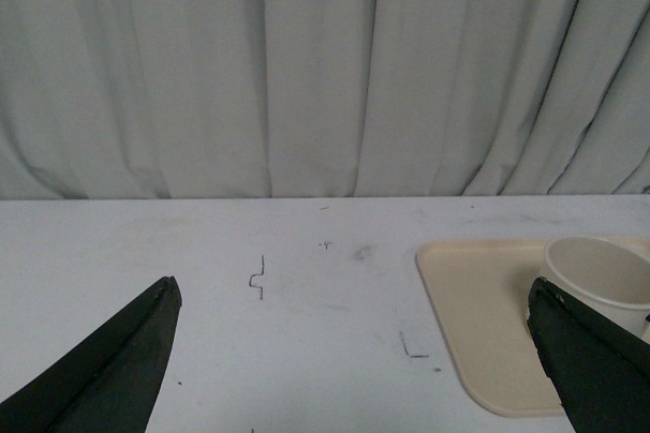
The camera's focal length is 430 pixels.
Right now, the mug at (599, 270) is 40.9 cm from the gripper tips.
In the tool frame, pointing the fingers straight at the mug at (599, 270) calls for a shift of 27.0 cm right and 19.9 cm down.
